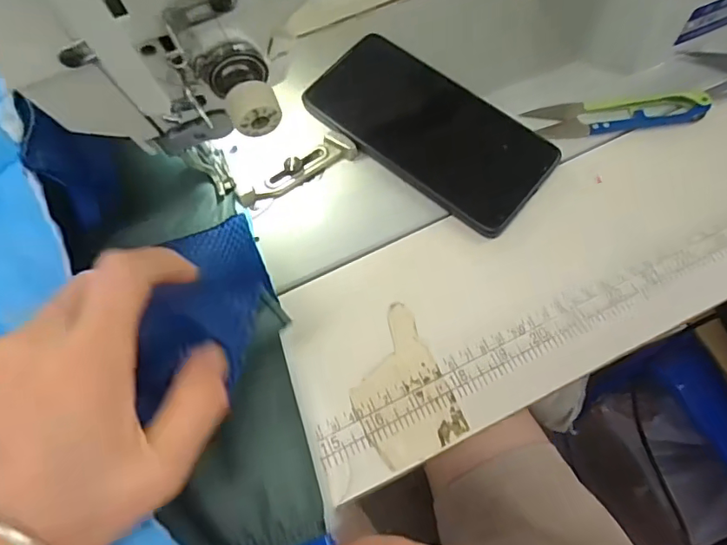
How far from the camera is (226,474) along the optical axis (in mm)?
267

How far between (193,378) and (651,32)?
0.324 metres

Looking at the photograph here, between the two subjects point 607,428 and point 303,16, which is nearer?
point 303,16

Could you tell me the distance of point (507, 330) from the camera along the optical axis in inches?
11.18

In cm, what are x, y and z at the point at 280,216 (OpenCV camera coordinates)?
(-5.3, -3.6, 33.0)

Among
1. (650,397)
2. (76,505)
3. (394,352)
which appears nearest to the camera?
(76,505)

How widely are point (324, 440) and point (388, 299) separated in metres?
0.086

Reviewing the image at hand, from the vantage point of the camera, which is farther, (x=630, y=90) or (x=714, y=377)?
(x=714, y=377)

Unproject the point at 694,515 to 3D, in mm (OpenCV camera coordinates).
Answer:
(429, 315, 619)

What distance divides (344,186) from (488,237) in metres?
0.100

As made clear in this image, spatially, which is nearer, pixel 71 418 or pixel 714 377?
pixel 71 418

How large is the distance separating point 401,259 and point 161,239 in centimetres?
14.2

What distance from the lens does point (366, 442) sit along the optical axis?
0.271 meters

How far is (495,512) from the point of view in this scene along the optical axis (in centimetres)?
40.1

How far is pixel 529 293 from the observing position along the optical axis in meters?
0.291

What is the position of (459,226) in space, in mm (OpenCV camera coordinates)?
(60, -28, 309)

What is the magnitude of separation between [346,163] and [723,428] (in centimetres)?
46.6

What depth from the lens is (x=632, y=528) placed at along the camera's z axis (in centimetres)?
69.9

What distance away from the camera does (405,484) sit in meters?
0.492

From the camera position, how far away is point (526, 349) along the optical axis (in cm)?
27.9

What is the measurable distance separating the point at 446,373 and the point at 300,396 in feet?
0.266

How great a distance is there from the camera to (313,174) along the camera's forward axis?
33.4 cm

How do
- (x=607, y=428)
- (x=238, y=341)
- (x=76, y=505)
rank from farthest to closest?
(x=607, y=428), (x=238, y=341), (x=76, y=505)
